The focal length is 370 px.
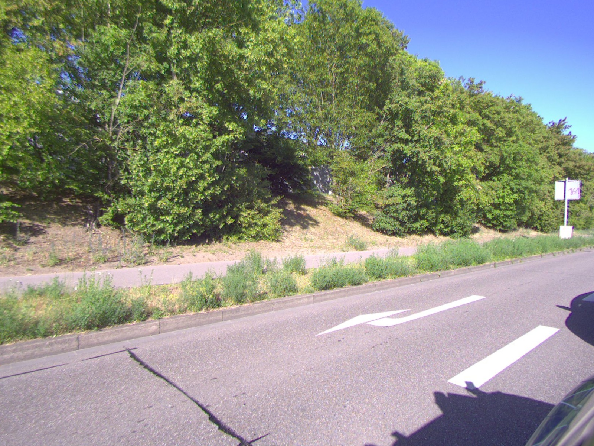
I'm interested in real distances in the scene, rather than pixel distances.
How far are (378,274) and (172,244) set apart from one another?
5.85m

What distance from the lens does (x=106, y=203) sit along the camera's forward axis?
10.8 meters

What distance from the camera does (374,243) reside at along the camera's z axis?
1610 cm

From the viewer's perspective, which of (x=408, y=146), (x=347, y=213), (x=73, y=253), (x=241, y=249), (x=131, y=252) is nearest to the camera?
(x=73, y=253)

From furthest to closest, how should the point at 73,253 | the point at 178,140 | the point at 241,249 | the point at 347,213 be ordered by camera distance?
the point at 347,213
the point at 241,249
the point at 178,140
the point at 73,253

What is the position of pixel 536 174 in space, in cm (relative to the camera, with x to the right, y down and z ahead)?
(1725, -336, 2767)

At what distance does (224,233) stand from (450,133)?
12.8 metres

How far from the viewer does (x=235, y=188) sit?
13192 mm

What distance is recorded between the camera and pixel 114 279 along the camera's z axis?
241 inches

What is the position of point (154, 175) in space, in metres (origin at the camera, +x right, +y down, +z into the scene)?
(-3.73, -1.19, 9.44)

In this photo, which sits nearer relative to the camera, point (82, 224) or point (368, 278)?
point (368, 278)

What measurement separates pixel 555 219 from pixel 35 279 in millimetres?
41190

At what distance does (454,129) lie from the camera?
59.2ft

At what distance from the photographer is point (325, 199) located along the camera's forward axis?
20767mm

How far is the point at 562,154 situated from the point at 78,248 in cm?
5052

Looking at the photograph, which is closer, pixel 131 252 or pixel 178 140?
pixel 131 252

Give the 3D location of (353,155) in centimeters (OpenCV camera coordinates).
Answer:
(309, -356, 2032)

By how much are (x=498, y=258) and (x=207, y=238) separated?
10.3m

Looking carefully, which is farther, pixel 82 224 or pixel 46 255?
pixel 82 224

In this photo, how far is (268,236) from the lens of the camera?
13228mm

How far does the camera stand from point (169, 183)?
31.2 ft

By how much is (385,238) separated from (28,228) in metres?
13.8

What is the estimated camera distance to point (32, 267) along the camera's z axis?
7.48 m
